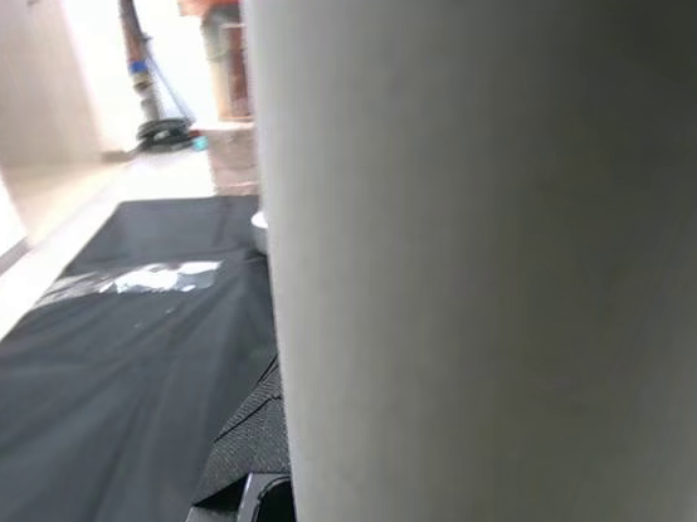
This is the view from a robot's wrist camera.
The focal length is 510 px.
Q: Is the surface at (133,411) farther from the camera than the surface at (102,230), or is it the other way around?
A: The surface at (102,230)
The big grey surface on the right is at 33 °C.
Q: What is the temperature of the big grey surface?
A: 33 °C
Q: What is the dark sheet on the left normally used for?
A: Covering and protecting a surface
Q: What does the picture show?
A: A large plain grey surface blocks the right side of the view, with a dark-covered flat surface on the left and a bright, blurry room behind it.
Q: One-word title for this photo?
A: Obstructed
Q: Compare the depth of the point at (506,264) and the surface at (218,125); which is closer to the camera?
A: The point at (506,264)
